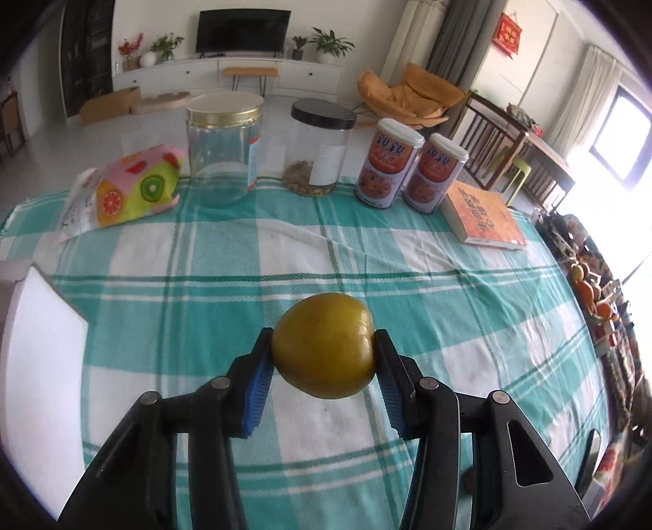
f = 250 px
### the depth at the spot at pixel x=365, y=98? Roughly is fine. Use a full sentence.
Judging by eye, the spot at pixel x=365, y=98 is 141 cm from the camera.

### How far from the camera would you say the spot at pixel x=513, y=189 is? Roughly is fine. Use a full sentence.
The camera is separated from the spot at pixel x=513, y=189 by 164 cm.

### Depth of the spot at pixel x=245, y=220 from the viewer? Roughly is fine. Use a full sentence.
In camera coordinates, the spot at pixel x=245, y=220 has a depth of 28 cm.

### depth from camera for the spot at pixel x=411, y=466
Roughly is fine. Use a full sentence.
The picture puts the spot at pixel x=411, y=466 at a depth of 16 cm.

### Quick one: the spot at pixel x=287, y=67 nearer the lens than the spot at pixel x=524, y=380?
nope

